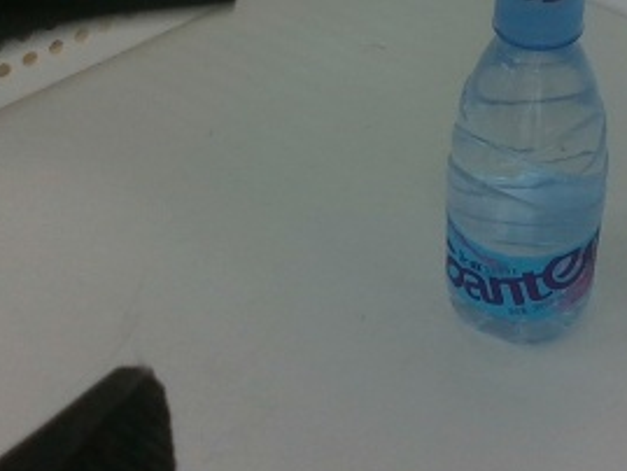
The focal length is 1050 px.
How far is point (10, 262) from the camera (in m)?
0.503
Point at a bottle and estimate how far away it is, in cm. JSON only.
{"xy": [530, 157], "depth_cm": 36.9}
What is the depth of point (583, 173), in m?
0.379
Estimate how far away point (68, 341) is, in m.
0.467
